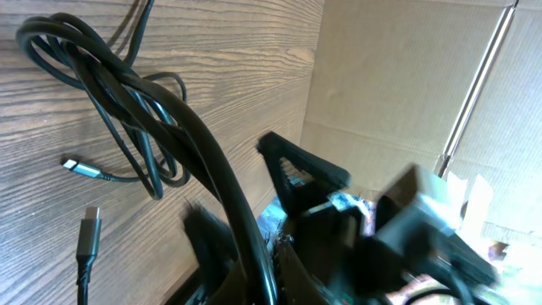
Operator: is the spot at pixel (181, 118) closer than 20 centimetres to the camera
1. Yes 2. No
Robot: 1
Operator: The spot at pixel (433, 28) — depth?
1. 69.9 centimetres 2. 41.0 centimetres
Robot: 1
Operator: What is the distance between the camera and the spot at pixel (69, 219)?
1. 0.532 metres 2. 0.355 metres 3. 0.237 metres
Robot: 3
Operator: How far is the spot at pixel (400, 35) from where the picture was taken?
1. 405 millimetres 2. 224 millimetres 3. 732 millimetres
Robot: 3
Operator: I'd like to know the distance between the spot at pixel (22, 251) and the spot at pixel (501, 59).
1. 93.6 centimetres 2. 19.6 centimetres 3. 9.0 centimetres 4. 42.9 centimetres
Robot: 1
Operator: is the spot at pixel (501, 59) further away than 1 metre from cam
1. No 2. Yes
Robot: 1
